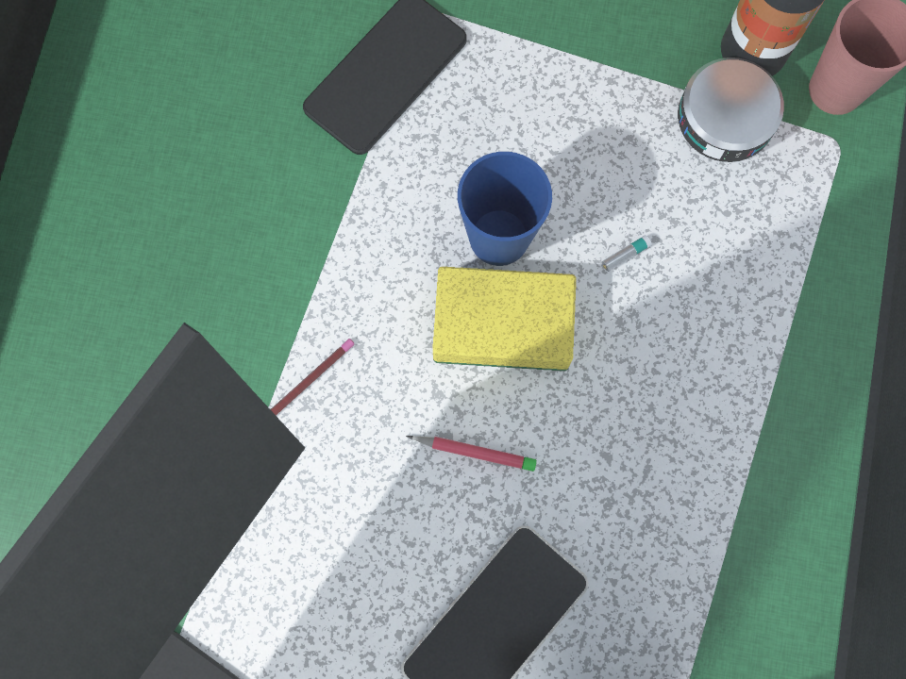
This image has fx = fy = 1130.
**Question:** I'm curious how wide the can at x=730, y=109 is. (Unit: inches)
**Answer:** 3.3

**Question:** Length of the straight line joining the pencil at x=312, y=376 and the cup at x=503, y=205 (inches)?
**Answer:** 8.5

